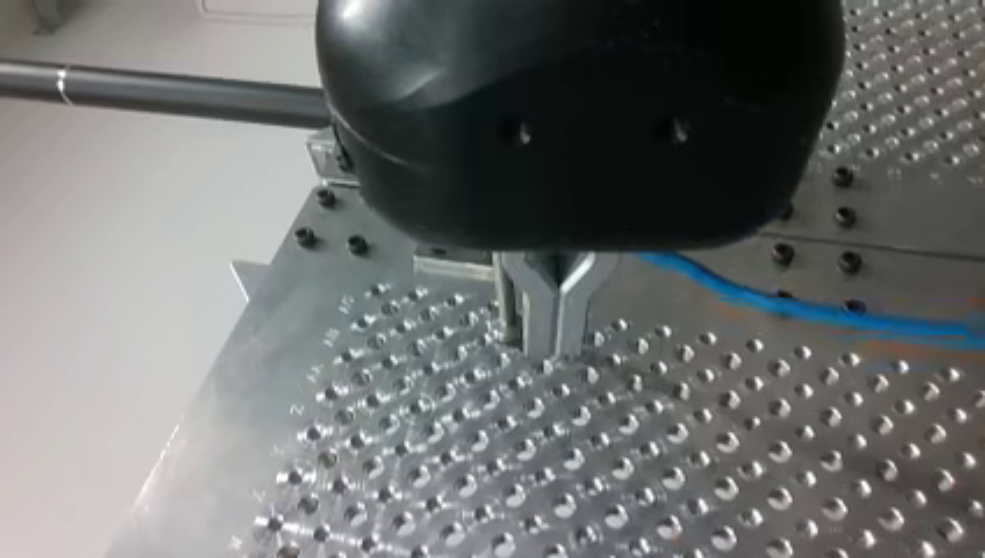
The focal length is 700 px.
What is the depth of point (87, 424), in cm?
118.8
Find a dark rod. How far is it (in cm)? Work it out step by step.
Pixel: (207, 98)
Endpoints: (163, 111), (166, 74)
Size in pixels = √((166 − 163)² + (111 − 74)²) = 37 px
Physical size ≈ 2.7 cm
Distance from the camera = focal length × physical size / size in pixels = 700 × 2.7 / 37 = 51.1 cm
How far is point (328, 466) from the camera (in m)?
0.296
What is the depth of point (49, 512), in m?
1.104
